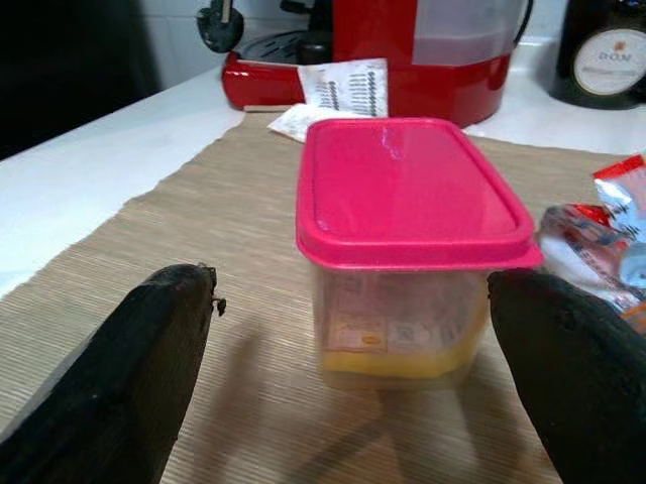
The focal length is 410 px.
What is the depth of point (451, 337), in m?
0.13
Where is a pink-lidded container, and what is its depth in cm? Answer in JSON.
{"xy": [407, 217], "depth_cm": 11.3}
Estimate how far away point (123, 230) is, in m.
0.22
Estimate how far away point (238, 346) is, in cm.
15.7
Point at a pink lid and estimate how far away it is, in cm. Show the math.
Pixel: (400, 194)
Opposite edges: (297, 196), (512, 192)
Apparent size = sqrt((512 - 297)^2 + (196 - 192)^2) = 215 px
True size ≈ 6.5 cm
Distance = focal length * true size / apparent size = 410 * 6.5 / 215 = 12.4 cm
